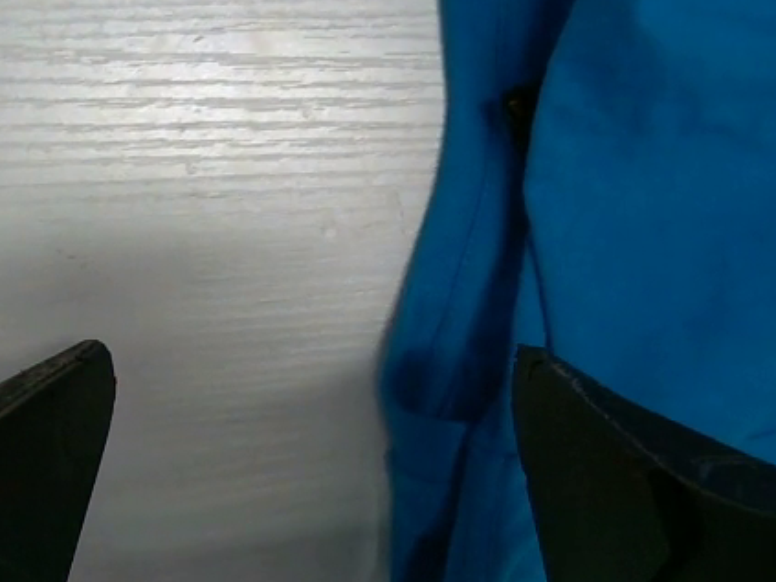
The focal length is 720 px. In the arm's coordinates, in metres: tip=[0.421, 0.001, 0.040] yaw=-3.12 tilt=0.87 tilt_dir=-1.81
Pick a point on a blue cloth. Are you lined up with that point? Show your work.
Blue cloth: at (712, 228)
Where the gripper would land, going straight down: (279, 342)
Error right in the image ≈ 0.117 m
Error up in the image ≈ 0.028 m
Image right, in the arm's axes = (cos(yaw), sin(yaw)) = (cos(-3.12), sin(-3.12)) = (-1.000, -0.022)
Image up, in the arm's axes = (-sin(yaw), cos(yaw)) = (0.022, -1.000)
Move = error right × image right + error up × image up = 0.117 × (-1.000, -0.022) + 0.028 × (0.022, -1.000) = (-0.116, -0.031) m
Goal = tip + move = (0.421, 0.001) + (-0.116, -0.031) = (0.305, -0.030) m
Distance to move = √((-0.116)² + (-0.031)²) = 0.120 m
Lined up (within 0.02 m)? 0.120 ≥ 0.02, so no
